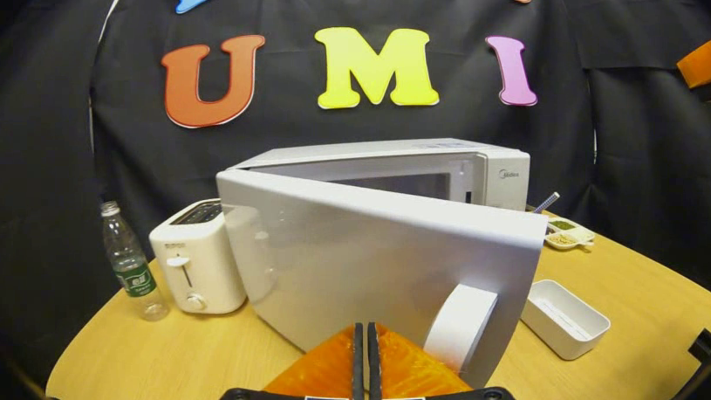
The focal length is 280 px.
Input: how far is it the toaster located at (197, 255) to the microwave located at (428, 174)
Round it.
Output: 13 in
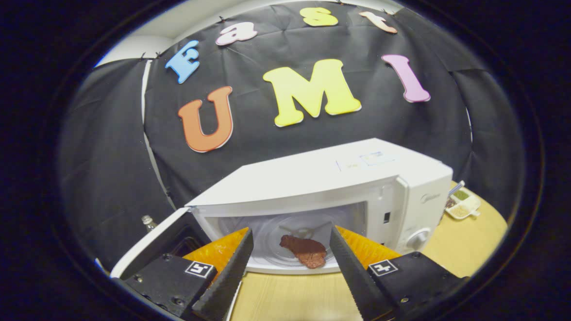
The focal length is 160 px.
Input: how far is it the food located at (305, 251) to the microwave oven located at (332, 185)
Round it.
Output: 9 in
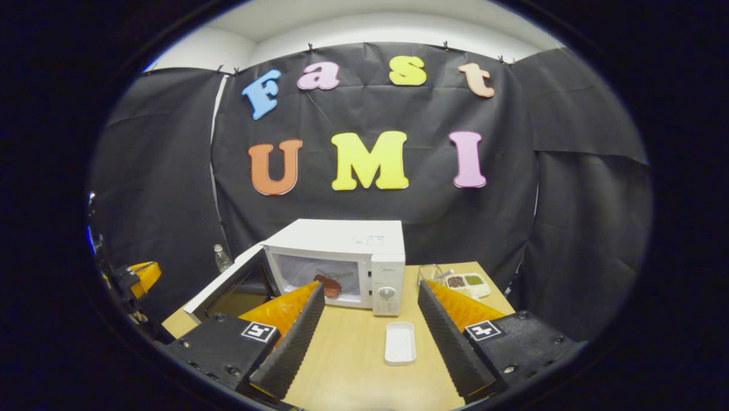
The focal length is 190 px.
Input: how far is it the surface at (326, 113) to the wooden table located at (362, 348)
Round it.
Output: 42 in
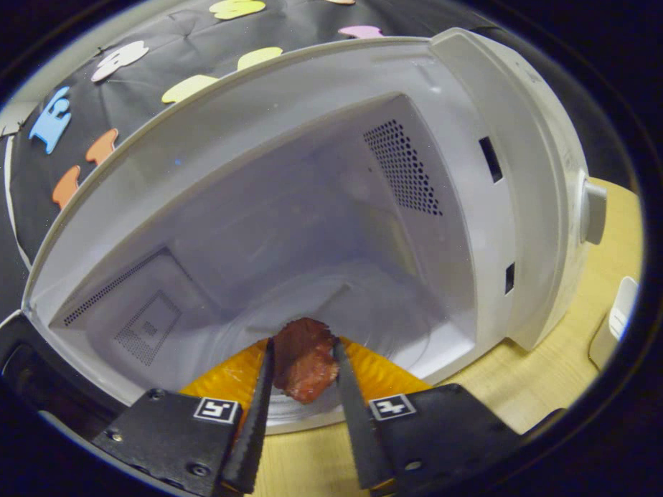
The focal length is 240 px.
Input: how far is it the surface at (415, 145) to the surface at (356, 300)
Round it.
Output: 8 in
